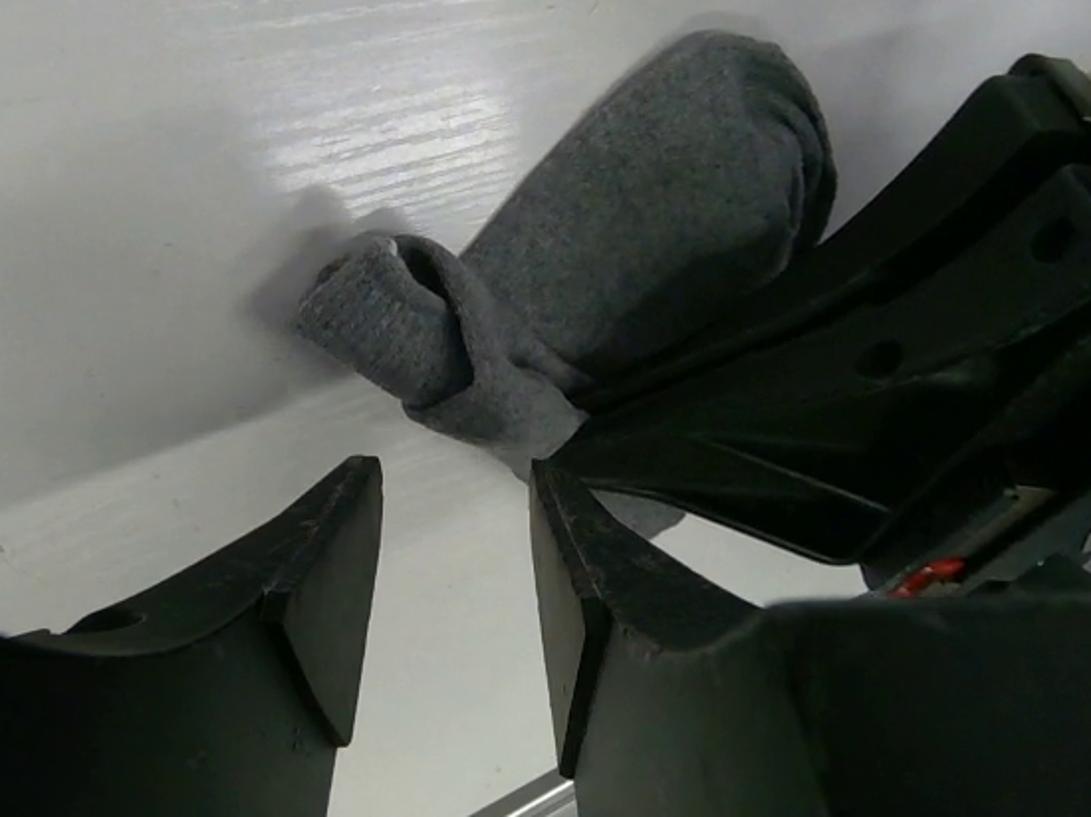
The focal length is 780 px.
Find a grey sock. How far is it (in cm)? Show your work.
Pixel: (679, 197)
Opposite edges: (395, 396), (798, 72)
Apparent span = sqrt((798 - 395)^2 + (396 - 72)^2) = 517 px
True span ≈ 12.3 cm
Distance = focal length * true span / apparent span = 780 * 12.3 / 517 = 18.6 cm
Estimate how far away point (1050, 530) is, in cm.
15.8
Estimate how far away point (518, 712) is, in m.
0.273
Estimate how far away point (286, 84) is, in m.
0.133
